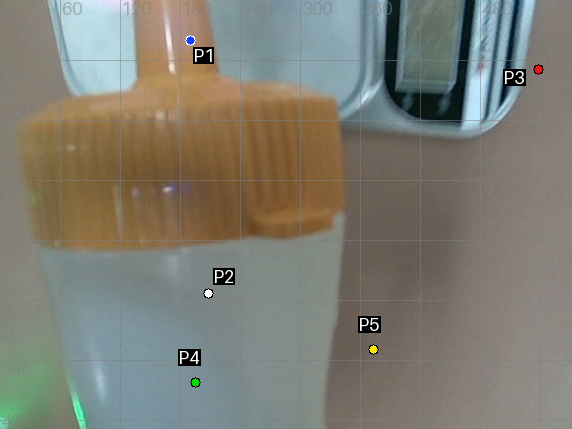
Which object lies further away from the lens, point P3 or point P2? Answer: point P3
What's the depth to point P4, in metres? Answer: 0.080
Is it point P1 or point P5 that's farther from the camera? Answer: point P5
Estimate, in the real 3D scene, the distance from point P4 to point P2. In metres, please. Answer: 0.013
